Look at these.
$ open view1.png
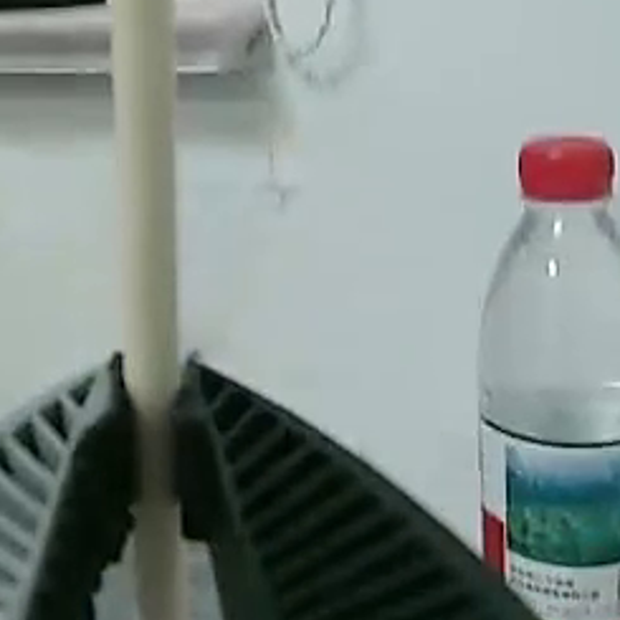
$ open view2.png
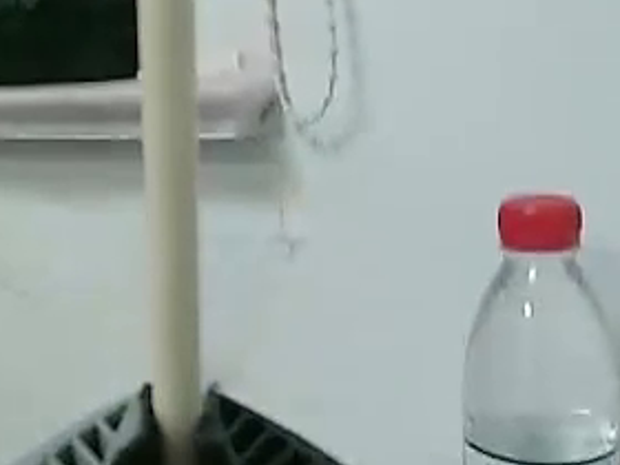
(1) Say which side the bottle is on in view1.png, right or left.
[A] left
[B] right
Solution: [B] right
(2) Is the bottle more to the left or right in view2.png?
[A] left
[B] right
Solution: [B] right
